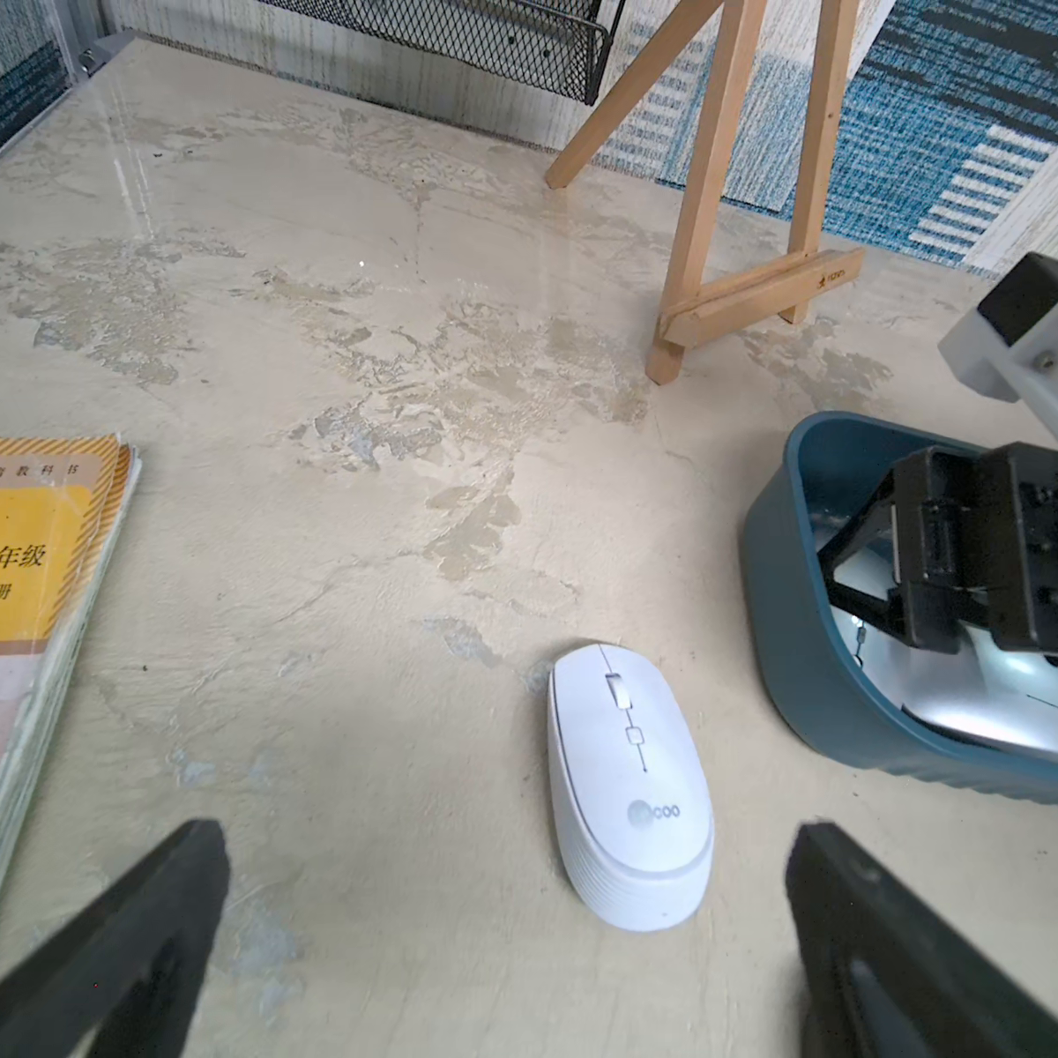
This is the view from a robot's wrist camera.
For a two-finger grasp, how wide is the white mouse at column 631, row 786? 5.9 centimetres
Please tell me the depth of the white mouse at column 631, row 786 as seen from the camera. 21.2 centimetres
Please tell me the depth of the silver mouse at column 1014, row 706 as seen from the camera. 27.0 centimetres
